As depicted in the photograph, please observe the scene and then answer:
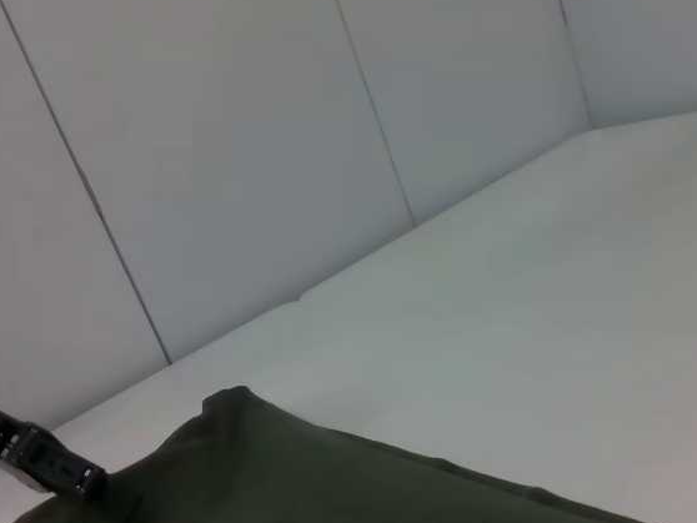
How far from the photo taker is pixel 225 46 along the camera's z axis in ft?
2.84

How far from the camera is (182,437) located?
1.930 ft

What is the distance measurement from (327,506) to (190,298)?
46.4 cm

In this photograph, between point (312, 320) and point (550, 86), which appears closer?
point (312, 320)

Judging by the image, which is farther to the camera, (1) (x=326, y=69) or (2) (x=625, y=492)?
(1) (x=326, y=69)

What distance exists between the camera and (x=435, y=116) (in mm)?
1042

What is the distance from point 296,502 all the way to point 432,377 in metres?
0.15

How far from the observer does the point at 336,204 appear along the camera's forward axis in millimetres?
965

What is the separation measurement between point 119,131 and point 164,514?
0.45 metres

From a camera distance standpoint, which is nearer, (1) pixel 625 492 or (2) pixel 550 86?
(1) pixel 625 492

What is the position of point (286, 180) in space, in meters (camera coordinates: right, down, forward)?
(-0.075, -0.099, 0.922)

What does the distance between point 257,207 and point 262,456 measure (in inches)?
17.02

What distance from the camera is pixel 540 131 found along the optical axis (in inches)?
45.14

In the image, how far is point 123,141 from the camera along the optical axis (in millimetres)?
806

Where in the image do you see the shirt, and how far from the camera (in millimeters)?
[329, 499], 445 millimeters

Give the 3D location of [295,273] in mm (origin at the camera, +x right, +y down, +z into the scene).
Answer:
(-66, 16, 936)

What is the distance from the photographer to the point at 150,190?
827 mm

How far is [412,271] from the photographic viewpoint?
835 millimetres
